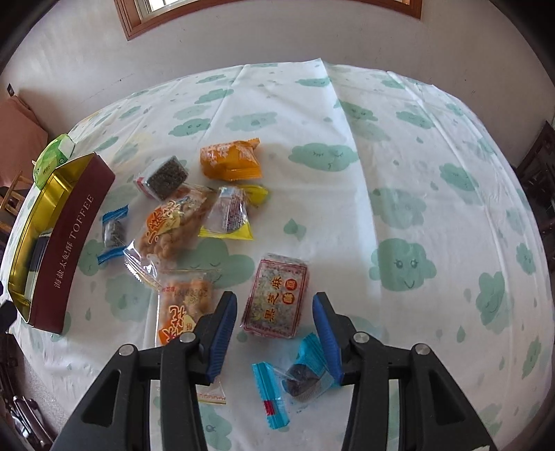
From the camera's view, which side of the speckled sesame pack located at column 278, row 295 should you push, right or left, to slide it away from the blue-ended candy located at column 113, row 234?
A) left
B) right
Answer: A
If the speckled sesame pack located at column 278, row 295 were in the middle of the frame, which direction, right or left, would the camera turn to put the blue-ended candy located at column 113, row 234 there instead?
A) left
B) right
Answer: A
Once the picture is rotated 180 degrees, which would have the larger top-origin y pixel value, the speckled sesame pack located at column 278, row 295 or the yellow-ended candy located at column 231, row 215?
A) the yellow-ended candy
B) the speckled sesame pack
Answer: A
